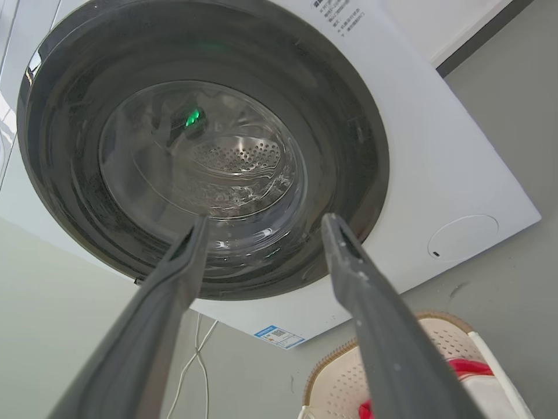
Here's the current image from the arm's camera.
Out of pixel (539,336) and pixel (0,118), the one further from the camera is pixel (539,336).
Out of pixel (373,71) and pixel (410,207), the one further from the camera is pixel (410,207).
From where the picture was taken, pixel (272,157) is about 45.7cm away.
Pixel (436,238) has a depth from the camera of 51.0cm.
